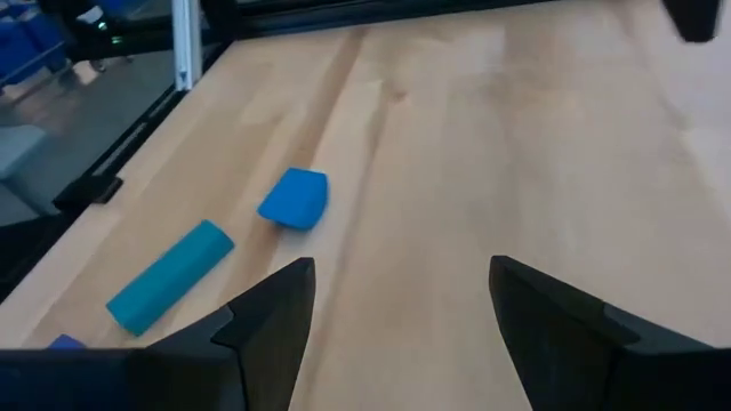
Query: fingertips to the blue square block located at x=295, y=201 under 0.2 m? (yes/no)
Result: Yes
